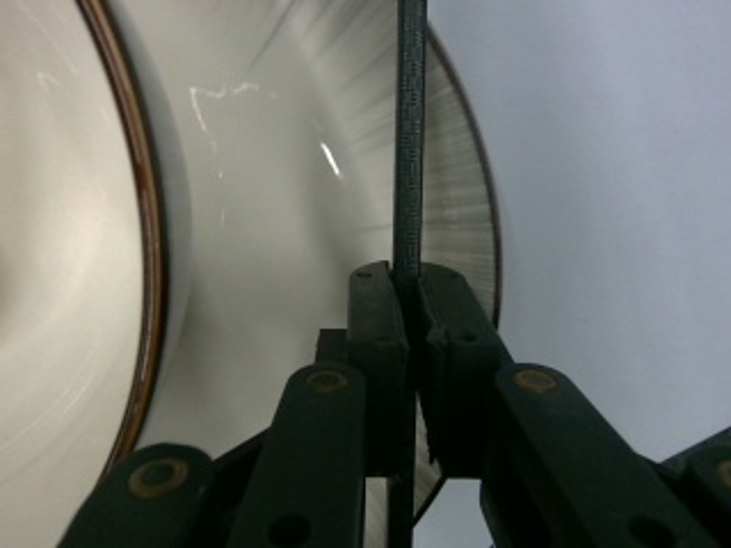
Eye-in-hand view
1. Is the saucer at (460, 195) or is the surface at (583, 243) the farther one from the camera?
surface at (583, 243)
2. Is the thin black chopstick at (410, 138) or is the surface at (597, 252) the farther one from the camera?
surface at (597, 252)
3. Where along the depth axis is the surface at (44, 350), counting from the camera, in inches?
4.2
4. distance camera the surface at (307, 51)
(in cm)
10.6
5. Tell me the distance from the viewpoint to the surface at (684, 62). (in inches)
5.3
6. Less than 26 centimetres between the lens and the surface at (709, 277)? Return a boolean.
true
